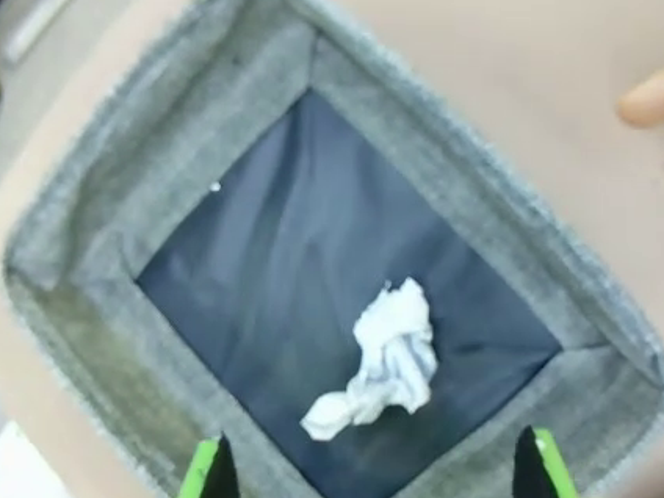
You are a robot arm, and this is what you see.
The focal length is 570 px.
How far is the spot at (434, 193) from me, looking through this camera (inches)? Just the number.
12.0
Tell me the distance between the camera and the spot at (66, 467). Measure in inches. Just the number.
14.4
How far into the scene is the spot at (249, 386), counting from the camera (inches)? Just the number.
12.9
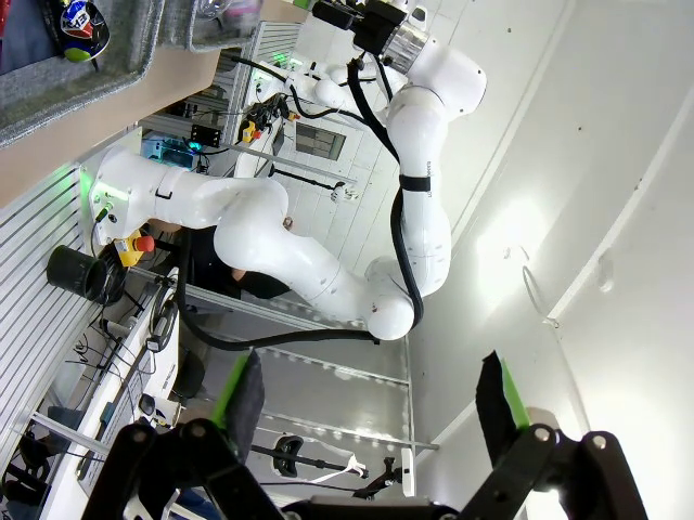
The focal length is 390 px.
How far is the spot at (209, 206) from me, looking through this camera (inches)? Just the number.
28.1
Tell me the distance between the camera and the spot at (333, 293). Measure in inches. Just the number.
28.1
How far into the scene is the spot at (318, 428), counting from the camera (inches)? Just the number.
111.7
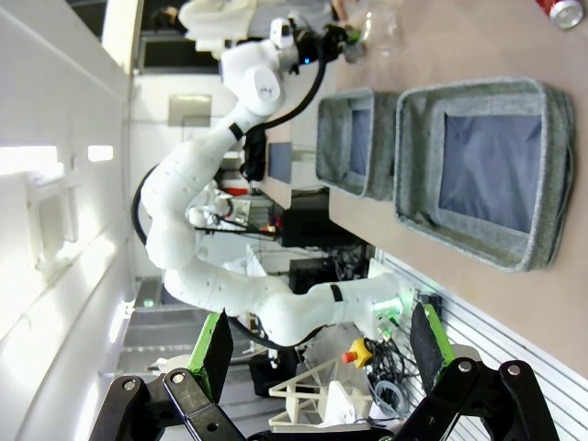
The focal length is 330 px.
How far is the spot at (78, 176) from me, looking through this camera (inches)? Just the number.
120.9
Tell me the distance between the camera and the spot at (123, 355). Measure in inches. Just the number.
153.8
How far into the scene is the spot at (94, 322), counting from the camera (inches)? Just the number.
125.6
